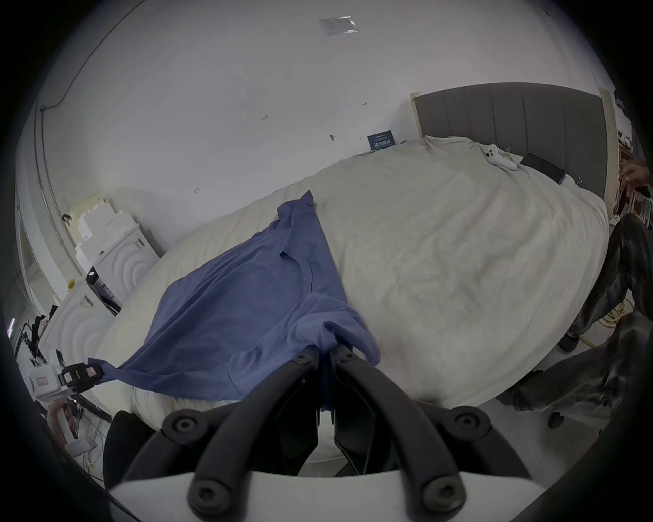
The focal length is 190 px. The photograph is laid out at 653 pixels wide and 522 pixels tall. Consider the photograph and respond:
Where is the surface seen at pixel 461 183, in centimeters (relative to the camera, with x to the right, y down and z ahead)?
(35.5, -20.7, 40.4)

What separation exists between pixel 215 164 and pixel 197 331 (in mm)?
1177

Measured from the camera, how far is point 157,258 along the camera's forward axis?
1.19 meters

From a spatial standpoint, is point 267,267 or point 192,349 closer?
point 192,349

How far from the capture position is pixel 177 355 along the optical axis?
27.2 centimetres

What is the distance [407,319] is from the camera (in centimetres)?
21.4

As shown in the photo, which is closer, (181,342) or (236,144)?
(181,342)

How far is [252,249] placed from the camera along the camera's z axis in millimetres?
479

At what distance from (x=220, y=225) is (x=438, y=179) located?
1022mm

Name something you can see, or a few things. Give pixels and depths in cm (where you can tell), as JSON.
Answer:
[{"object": "phone", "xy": [545, 168]}, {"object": "shirt", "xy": [240, 310], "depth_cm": 32.8}, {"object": "grey headboard", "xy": [512, 120]}]

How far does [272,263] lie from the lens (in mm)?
408

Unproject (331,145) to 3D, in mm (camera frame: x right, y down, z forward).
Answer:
(28, -742, 1093)

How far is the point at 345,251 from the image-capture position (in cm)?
36.5

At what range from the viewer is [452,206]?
34.9cm

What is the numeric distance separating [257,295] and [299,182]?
32.82 inches

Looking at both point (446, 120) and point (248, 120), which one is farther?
point (248, 120)

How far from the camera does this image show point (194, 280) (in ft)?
1.60
